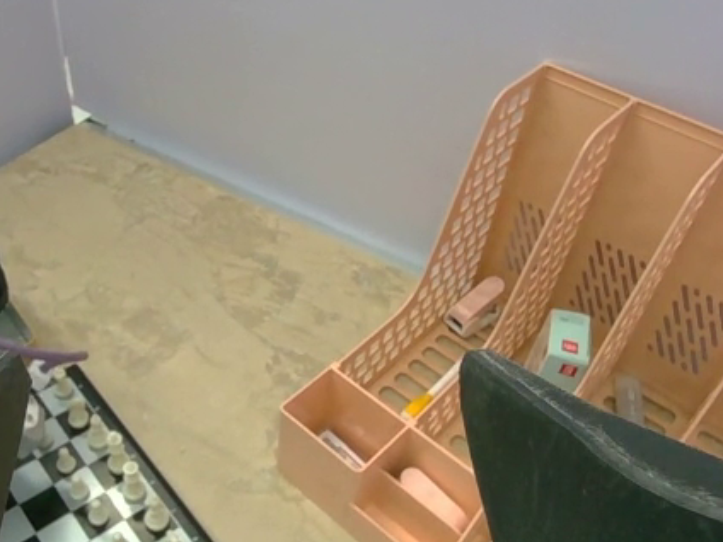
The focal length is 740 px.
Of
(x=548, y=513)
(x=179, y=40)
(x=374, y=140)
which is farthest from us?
(x=179, y=40)

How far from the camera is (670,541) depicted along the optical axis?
0.080 m

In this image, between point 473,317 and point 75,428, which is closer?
point 75,428

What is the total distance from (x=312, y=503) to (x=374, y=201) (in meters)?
0.365

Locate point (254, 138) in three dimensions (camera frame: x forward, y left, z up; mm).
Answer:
(891, 131, 159)

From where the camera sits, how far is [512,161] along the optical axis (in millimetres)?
709

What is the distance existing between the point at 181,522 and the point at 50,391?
185 millimetres

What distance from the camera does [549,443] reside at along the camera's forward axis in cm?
11.0

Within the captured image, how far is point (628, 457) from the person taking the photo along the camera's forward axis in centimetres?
9.3

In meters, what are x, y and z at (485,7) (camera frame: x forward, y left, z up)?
(0.668, -0.104, 0.228)

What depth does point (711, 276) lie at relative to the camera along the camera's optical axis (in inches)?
25.79

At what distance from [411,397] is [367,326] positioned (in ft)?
0.333

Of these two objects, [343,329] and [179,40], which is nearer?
[343,329]

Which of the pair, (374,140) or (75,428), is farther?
(374,140)

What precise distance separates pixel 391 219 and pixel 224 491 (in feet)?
1.225

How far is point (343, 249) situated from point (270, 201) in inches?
4.74

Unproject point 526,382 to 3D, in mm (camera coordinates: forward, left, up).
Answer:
(123, -26, -18)

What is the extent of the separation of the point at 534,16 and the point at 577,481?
2.017 ft

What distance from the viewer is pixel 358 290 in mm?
820

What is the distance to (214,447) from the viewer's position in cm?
64.9

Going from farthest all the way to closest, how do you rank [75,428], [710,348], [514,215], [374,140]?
[374,140] > [514,215] > [710,348] > [75,428]

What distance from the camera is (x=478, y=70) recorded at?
2.312 ft

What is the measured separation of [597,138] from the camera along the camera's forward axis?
1.970 ft
